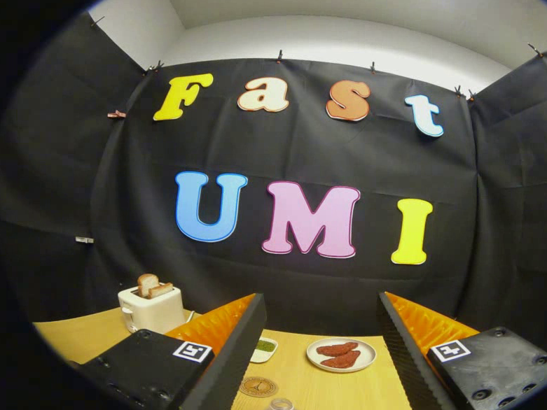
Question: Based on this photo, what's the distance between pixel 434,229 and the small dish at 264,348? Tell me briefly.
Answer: About 30.7 inches apart.

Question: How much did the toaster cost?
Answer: I can't tell the toaster's price from the photo.

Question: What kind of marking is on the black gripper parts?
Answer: They have square black-and-white markers that look like printed codes.

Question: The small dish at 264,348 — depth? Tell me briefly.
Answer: About 20.7 inches.

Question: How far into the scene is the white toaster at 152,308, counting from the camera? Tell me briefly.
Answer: Around 19.9 inches.

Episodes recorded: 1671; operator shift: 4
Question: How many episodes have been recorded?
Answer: 1671 episodes have been recorded.

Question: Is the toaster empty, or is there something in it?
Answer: It has slices of bread sticking out of the top.

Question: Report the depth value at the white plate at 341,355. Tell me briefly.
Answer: Close to 19.5 inches.

